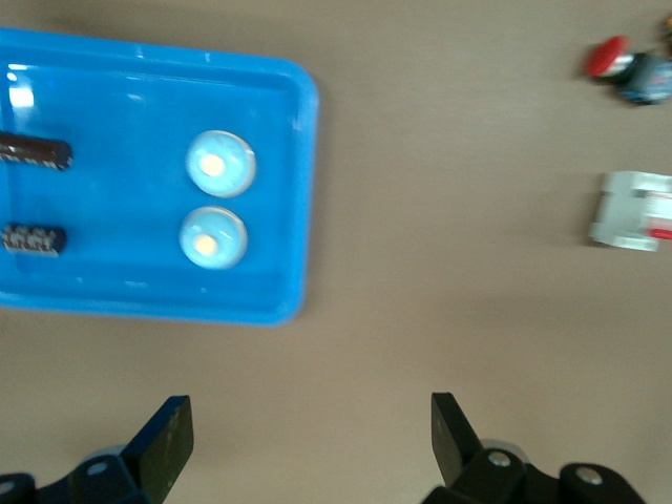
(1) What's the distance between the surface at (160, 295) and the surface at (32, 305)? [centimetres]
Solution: Looks like 12.6 centimetres.
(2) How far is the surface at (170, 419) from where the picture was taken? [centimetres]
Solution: Maybe 13.0 centimetres.
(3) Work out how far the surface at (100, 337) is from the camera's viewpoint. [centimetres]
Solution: Depth: 45.9 centimetres.
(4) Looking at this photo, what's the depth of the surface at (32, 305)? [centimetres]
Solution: That's 41.7 centimetres.
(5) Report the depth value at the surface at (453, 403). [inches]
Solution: Somewhere near 5.4 inches.
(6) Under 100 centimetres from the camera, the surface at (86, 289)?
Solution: yep
